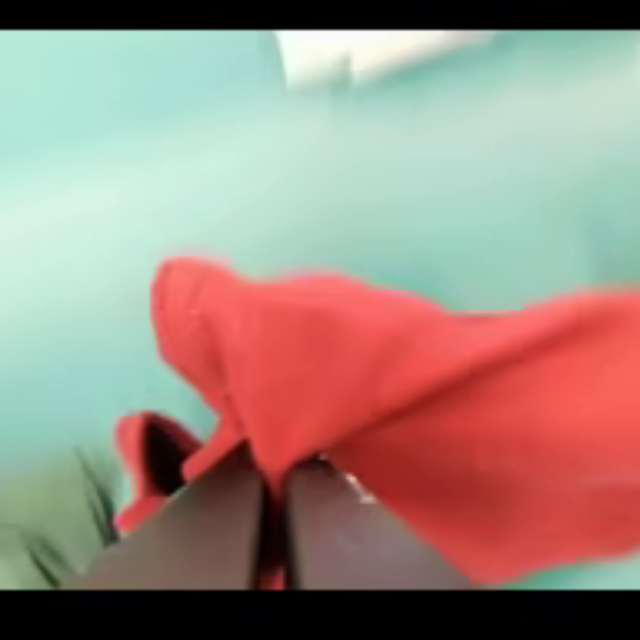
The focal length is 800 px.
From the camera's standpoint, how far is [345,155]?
26.42 inches

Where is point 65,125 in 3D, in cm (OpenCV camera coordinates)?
(-21.6, -16.6, 67.1)

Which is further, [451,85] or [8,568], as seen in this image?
[451,85]

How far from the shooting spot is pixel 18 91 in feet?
2.21

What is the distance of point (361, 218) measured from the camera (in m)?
0.65

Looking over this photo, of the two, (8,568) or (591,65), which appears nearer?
(8,568)

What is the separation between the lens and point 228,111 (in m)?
0.68

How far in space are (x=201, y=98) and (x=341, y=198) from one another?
151 mm

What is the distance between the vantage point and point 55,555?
51.7cm

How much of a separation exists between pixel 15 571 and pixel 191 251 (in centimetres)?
27.0

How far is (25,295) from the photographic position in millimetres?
621

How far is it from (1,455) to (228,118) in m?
0.33

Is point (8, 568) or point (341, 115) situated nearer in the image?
point (8, 568)

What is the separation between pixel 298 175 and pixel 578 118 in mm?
238

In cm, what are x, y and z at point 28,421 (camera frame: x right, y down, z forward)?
(-21.6, 7.5, 58.3)

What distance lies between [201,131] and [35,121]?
14.2cm

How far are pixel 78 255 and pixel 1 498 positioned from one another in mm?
203

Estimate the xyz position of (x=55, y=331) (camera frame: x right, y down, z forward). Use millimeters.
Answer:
(-206, 9, 614)

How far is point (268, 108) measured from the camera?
2.237ft

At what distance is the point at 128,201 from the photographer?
656 millimetres

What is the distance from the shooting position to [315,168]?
665mm
